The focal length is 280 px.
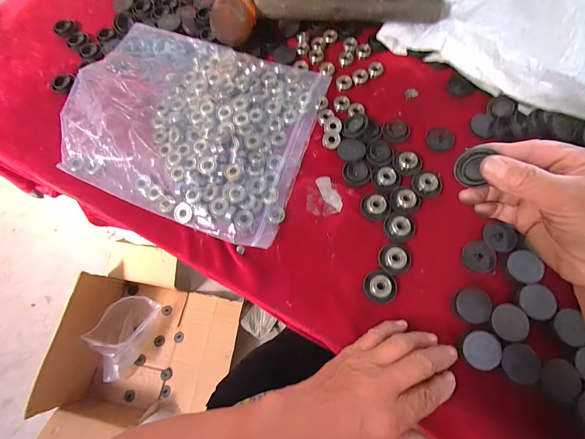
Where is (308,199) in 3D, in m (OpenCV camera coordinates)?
(0.019, -0.023, 0.330)

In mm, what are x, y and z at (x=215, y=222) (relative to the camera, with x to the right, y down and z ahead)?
(-84, 3, 308)

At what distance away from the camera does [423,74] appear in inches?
14.97

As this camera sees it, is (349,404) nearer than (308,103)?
Yes

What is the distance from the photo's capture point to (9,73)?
1.328ft

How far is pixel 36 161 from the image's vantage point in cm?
36.6

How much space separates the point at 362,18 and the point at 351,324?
38.1 cm

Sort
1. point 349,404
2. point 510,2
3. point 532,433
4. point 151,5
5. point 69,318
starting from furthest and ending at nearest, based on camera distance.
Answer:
point 69,318
point 151,5
point 510,2
point 532,433
point 349,404

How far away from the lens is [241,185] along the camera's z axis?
32.3 cm

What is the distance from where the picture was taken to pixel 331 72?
38.7 centimetres

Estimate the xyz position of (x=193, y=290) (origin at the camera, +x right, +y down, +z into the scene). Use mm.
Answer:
(-338, 241, 955)

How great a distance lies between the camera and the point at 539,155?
210 millimetres

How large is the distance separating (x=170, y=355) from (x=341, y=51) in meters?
0.97

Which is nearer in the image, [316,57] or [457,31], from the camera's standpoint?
[457,31]

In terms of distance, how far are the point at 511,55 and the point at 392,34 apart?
0.15 m

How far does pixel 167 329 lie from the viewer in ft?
3.04

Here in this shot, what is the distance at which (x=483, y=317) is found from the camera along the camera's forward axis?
0.27 m

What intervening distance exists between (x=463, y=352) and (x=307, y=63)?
390 mm

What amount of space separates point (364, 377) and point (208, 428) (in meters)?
0.14

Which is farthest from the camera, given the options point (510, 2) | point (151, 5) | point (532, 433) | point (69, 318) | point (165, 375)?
point (165, 375)

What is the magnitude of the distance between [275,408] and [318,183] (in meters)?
0.23

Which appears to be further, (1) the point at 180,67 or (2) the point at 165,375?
(2) the point at 165,375

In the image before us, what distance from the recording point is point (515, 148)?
0.22m
